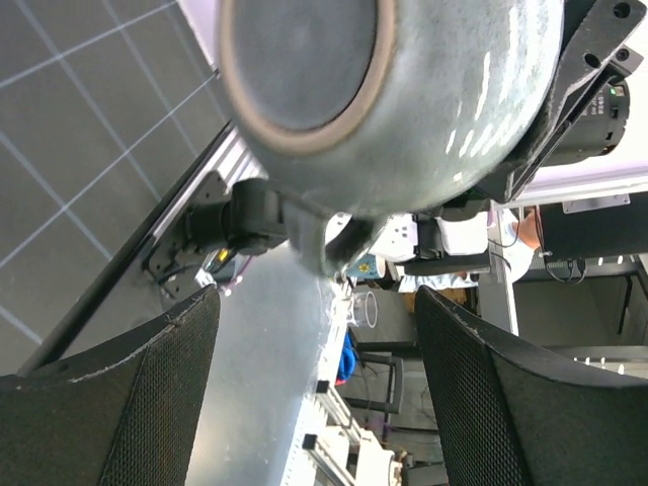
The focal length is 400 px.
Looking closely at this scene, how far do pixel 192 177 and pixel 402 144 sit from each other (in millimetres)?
503

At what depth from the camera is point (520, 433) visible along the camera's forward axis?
70 millimetres

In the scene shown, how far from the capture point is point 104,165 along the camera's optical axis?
0.42 meters

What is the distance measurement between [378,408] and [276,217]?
972 millimetres

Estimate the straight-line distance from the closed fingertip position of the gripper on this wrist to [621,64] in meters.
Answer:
0.19

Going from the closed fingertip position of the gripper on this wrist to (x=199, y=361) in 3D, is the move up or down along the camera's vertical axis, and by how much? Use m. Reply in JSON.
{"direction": "down", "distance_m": 0.019}

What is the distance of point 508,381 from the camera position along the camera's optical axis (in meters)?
0.07

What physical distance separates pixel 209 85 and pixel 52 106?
274 mm

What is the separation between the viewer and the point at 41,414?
0.05 m

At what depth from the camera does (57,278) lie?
1.194 ft

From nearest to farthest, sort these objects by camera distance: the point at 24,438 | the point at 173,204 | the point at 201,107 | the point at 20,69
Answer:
the point at 24,438 < the point at 20,69 < the point at 173,204 < the point at 201,107

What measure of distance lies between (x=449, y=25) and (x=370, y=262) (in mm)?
914

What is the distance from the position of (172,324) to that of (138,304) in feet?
1.24

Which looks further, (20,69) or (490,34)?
(20,69)

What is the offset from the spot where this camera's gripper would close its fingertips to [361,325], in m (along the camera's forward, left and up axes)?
(0.772, -0.089, -0.168)

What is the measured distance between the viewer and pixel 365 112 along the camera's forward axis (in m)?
0.09

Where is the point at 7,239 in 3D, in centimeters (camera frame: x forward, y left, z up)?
(32.9, 26.6, 0.5)

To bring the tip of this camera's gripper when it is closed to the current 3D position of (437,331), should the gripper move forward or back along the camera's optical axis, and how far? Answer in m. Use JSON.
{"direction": "back", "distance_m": 0.030}

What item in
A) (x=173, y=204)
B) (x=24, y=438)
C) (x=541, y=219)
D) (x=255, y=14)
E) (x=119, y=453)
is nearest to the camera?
(x=24, y=438)

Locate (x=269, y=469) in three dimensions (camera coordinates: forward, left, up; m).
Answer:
(0.642, 0.090, -0.365)

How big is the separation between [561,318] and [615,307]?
55.8 centimetres

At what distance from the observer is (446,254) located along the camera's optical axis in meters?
0.55

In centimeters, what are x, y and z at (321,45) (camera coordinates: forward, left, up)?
(9.3, 0.1, 4.7)

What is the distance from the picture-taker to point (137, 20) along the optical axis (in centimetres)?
48.6

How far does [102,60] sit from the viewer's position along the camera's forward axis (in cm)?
43.4

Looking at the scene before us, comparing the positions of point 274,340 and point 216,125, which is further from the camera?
point 274,340

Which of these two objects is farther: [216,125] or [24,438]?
[216,125]
